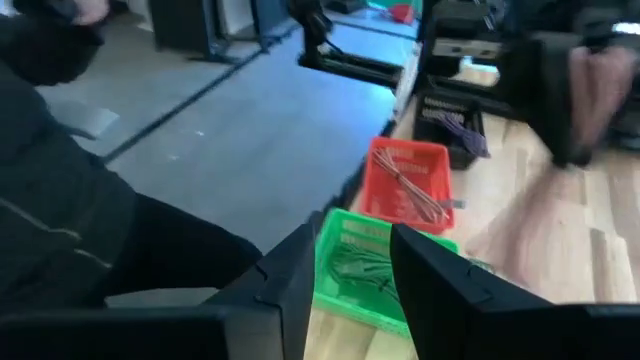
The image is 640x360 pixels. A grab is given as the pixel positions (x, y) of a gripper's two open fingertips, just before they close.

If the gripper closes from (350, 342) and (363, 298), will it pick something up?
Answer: Yes

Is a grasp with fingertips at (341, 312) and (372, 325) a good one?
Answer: No

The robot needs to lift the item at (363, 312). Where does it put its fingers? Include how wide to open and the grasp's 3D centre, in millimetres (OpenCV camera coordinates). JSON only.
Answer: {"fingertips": [[345, 294], [371, 346]], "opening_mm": 60, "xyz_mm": [33, 146, 343]}

